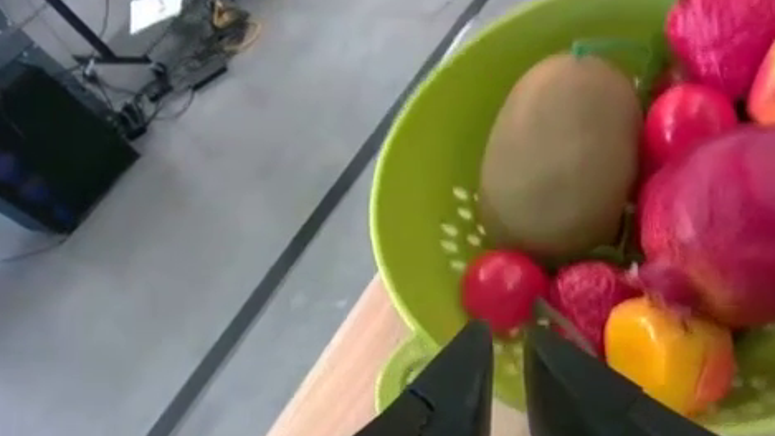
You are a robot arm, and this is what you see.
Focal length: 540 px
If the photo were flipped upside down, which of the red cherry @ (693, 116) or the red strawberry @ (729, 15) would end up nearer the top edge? the red cherry
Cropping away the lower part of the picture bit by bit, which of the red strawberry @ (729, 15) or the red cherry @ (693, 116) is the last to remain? the red strawberry
